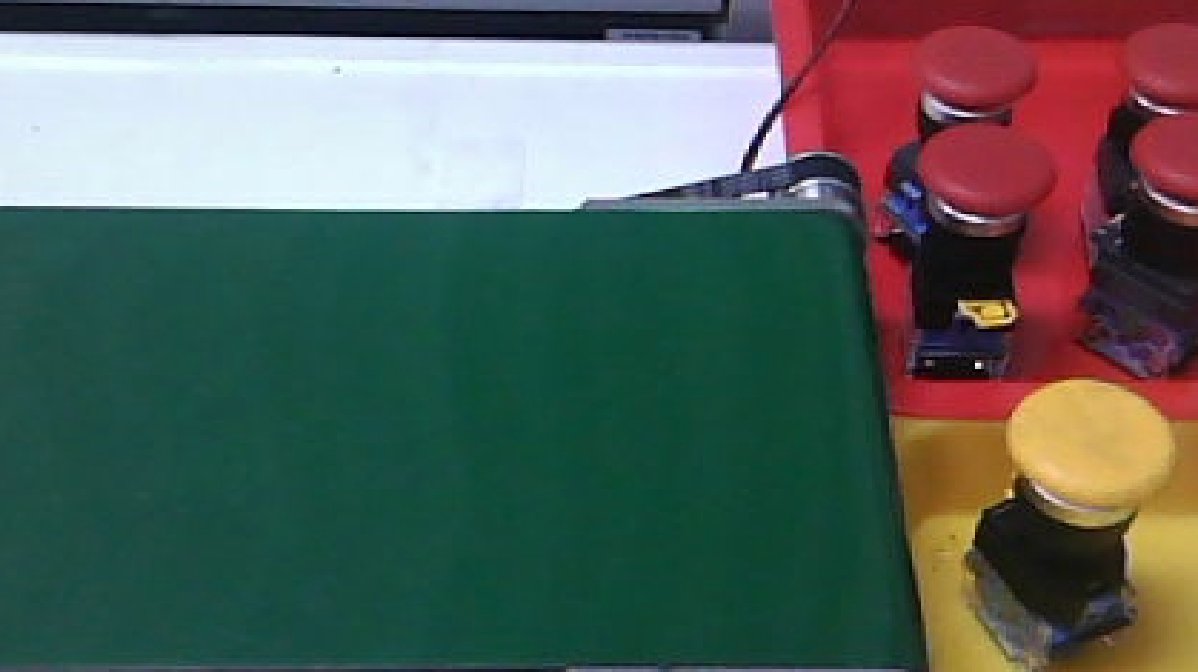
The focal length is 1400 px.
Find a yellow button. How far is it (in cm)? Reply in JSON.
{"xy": [1087, 441], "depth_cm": 32.3}
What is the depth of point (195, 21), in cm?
58.0
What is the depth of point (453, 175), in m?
0.52
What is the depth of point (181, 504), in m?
0.32
